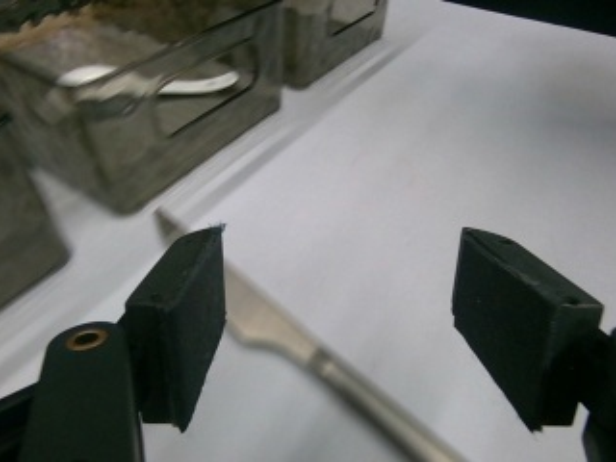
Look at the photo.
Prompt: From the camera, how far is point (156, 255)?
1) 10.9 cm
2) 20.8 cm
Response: 2

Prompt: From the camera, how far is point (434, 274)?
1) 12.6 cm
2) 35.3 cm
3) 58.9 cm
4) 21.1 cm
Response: 4

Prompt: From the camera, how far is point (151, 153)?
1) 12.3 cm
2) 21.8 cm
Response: 2

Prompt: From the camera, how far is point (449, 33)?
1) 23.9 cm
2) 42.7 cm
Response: 2

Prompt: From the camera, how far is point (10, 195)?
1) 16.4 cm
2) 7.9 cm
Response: 1

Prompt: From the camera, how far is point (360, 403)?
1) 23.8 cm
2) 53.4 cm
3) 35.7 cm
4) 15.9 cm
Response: 4

